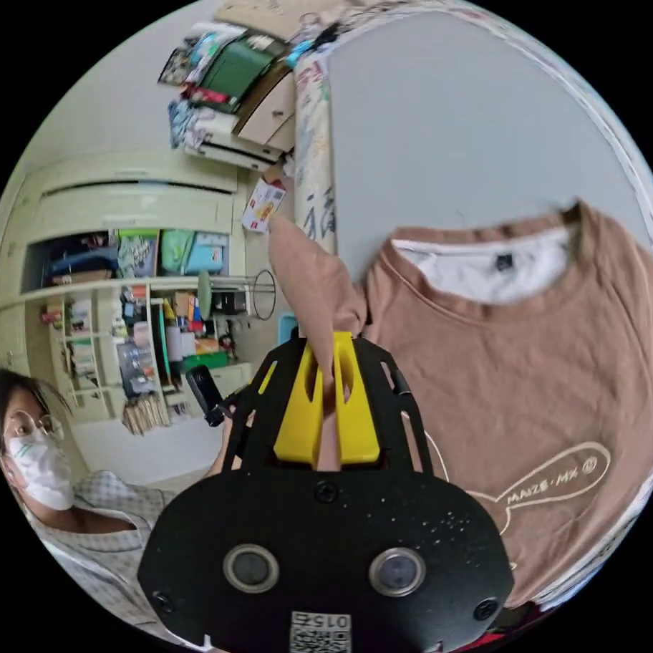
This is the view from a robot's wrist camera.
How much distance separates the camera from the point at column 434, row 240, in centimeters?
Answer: 18.3 cm
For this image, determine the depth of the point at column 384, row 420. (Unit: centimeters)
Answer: 6.6 cm
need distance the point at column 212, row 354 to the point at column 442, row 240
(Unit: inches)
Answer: 76.8 in
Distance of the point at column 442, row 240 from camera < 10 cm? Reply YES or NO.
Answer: NO
